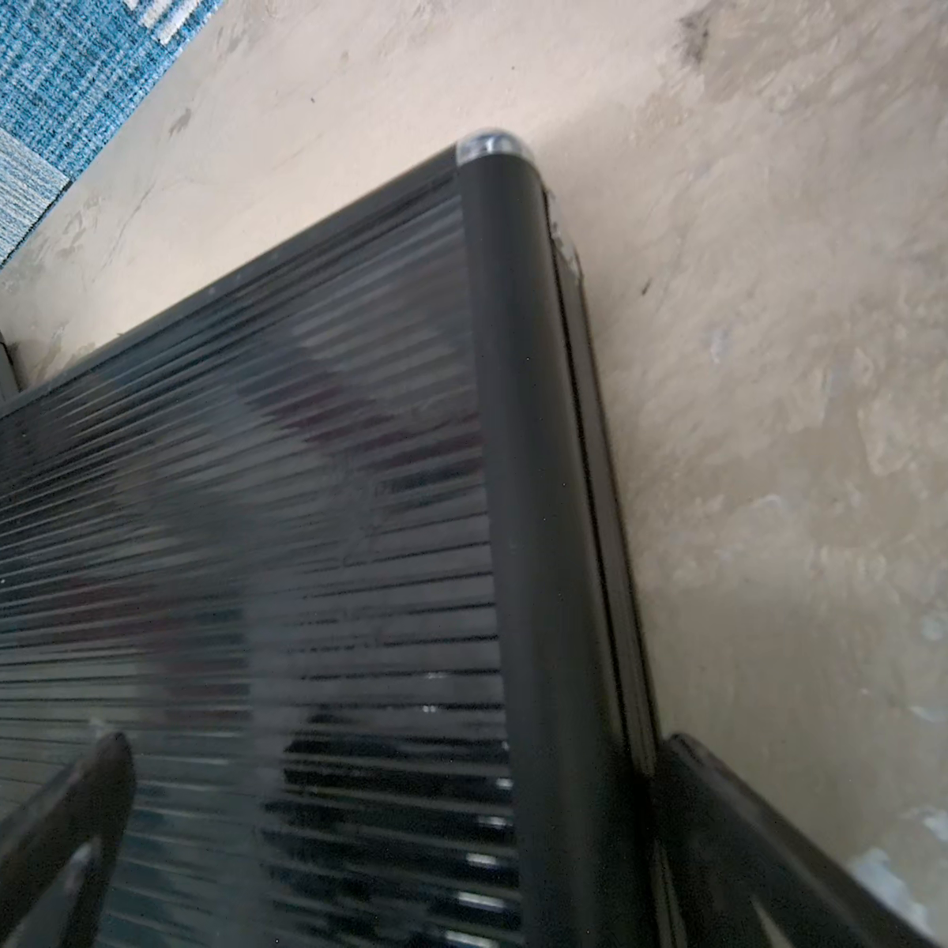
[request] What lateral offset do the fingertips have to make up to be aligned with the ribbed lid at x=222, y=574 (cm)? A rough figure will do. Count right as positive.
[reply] -5
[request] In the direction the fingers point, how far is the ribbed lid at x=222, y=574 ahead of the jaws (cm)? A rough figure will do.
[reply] 6
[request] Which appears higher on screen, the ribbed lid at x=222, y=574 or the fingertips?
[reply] the ribbed lid at x=222, y=574
